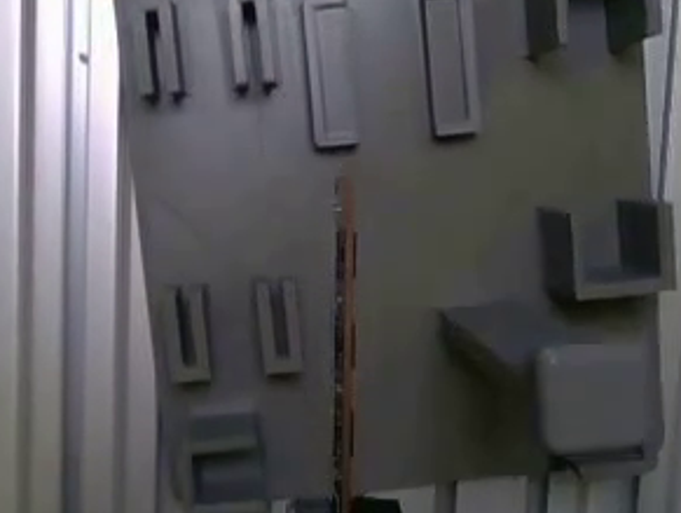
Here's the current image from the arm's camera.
[request] Distance, the surface at (157,76) to the surface at (607,104)?
[reply] Roughly 17.7 cm.
[request] What depth would a depth sensor at the camera report for the surface at (637,195)?
[reply] Roughly 38.0 cm.
[request] How far is the grey tray at (218,214) located from the surface at (324,265)?
[reply] Roughly 4.6 cm.
[request] From where this photo was taken, how far away is the surface at (157,76)?
[reply] Roughly 35.1 cm.
[request] Along the viewing direction, how far away is the grey tray at (218,214)?
[reply] Roughly 36.3 cm.
[request] From where this photo was taken, how far away is the surface at (324,265)?
[reply] Roughly 36.8 cm.
[request] What's the distance to the surface at (464,303) from the camera position?
[reply] Roughly 37.7 cm.
[request] What's the camera depth reading for the surface at (607,104)?
[reply] Roughly 37.6 cm.
